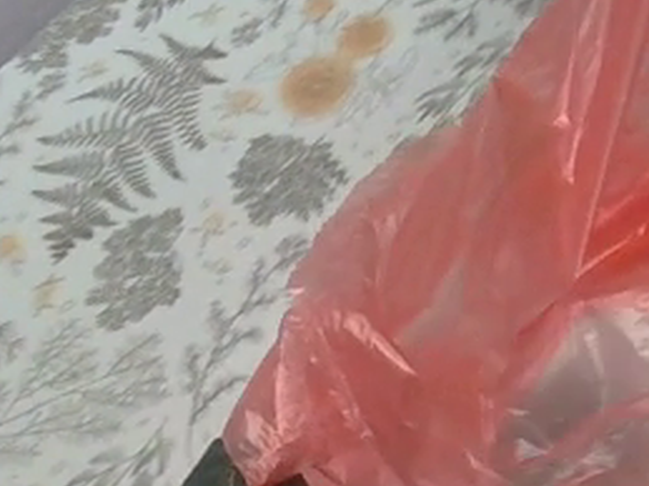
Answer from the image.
Depth estimate for pixel (78, 73), please. Measure in centimeters. Use a full sentence.
=> The camera sees pixel (78, 73) at a depth of 59.7 cm.
What's the range from the camera to pixel (276, 274), in centimeters? Use a full sentence.
=> From where the picture was taken, pixel (276, 274) is about 49.6 cm away.
Which of these two is further from the camera: pixel (139, 241), pixel (164, 464)? Use a full sentence.
=> Depth comparison of pixel (139, 241) and pixel (164, 464): the farther is pixel (139, 241).
Let me know the depth of pixel (171, 43). Measure in centimeters. Use a full sentence.
=> The depth at pixel (171, 43) is 59.2 cm.
How far does pixel (194, 159) lie from the point of view of this shot, in centimeters? Use a full sentence.
=> Measured from the camera, pixel (194, 159) is 54.5 cm away.
From this vantage point, how far off is pixel (91, 266), in centimeters? Use a full sentence.
=> The camera is separated from pixel (91, 266) by 52.3 cm.
